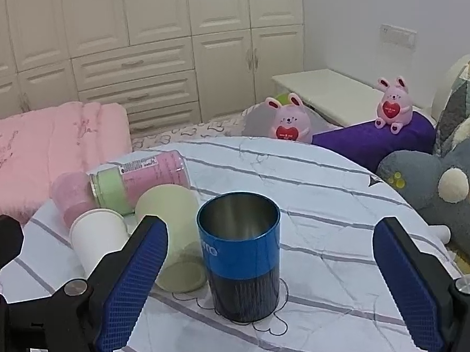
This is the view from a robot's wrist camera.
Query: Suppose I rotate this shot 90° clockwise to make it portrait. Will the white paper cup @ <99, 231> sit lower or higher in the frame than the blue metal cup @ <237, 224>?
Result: Higher
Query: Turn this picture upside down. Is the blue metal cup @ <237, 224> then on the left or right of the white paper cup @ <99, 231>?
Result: Left
